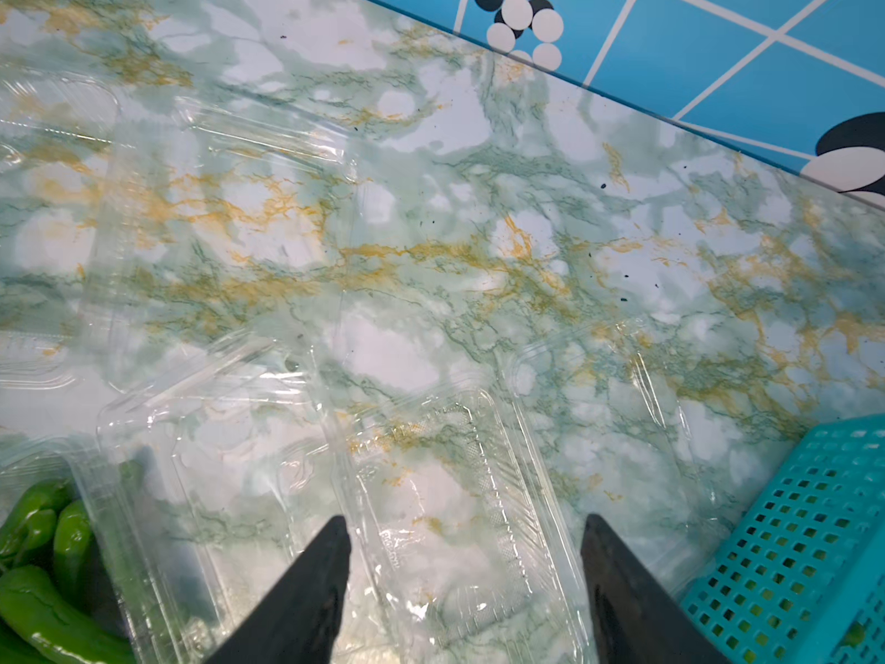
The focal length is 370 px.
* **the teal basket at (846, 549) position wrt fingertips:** Right 7.6 inches / down 3.4 inches / forward 2.2 inches
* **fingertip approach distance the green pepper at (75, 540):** 3.1 inches
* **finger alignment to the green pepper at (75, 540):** Left 8.7 inches / down 4.5 inches
